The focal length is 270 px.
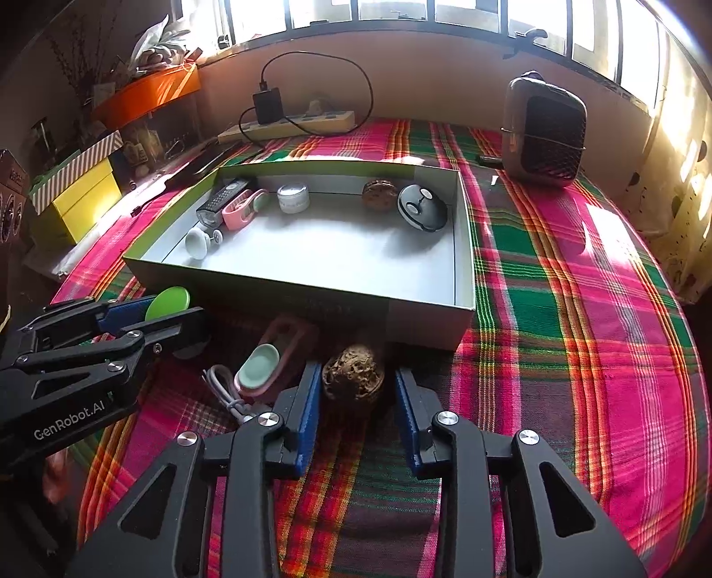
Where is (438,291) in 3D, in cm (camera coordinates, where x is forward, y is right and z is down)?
(16.0, 5.1, -0.4)

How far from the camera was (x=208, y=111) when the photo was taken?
1.572ft

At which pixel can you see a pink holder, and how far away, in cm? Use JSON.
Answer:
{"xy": [289, 338], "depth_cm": 12.4}

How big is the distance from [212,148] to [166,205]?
7.58 inches

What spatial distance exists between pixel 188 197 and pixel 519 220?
31.0 cm

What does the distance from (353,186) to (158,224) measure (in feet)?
0.583

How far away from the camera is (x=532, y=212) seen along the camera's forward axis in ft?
0.718

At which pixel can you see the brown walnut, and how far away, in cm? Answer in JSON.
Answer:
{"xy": [353, 380], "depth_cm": 10.3}

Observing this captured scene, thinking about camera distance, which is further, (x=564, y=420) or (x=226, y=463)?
(x=564, y=420)

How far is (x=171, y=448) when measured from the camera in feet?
0.188

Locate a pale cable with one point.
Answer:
[223, 394]

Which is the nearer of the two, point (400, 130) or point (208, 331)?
point (208, 331)

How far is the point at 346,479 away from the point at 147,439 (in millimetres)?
114

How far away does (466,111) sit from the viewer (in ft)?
1.323

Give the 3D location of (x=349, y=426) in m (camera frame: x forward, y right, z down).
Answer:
(0.115, -0.002, 0.058)

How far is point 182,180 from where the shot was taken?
31.0cm

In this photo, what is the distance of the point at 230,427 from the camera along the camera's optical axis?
11.5 cm

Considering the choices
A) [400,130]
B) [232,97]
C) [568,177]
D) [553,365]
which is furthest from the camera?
[232,97]

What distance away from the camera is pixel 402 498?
0.092 m

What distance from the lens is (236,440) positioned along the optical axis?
66mm
